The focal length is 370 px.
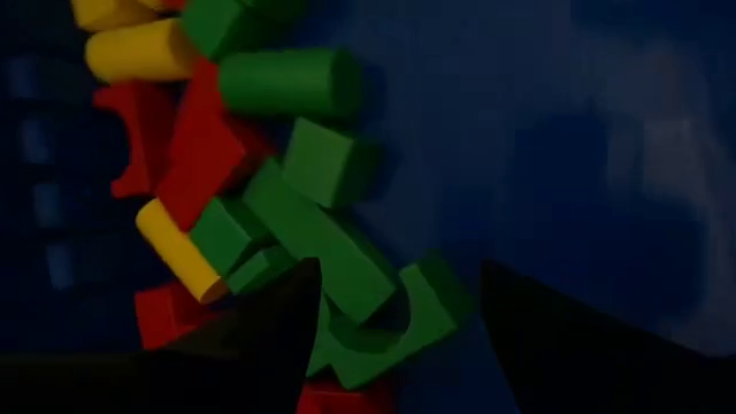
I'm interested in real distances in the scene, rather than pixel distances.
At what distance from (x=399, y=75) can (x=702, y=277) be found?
136 millimetres

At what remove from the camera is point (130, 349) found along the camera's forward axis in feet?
0.69

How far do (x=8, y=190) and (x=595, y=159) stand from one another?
25.7cm

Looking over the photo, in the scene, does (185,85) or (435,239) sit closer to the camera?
(435,239)

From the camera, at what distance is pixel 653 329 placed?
13.3 cm

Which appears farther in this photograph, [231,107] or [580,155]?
[231,107]

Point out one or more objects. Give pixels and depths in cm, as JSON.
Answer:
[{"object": "long green bar", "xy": [316, 235], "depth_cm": 17.5}, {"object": "green arch block", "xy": [385, 334], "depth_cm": 17.1}]

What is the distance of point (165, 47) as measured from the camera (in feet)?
0.61

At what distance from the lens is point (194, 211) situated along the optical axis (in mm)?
189

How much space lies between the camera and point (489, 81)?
14.9 centimetres

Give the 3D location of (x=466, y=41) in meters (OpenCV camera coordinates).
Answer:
(0.039, -0.069, 0.151)

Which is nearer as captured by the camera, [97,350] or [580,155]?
[580,155]

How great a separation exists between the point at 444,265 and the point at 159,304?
158 millimetres

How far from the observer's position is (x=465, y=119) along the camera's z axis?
155 millimetres

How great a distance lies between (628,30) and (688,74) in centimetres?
2.4

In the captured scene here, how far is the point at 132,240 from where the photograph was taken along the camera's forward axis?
0.22m

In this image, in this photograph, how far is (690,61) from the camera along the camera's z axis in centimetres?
12.2

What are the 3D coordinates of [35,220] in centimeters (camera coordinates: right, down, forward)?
(-16.4, 0.5, 18.0)
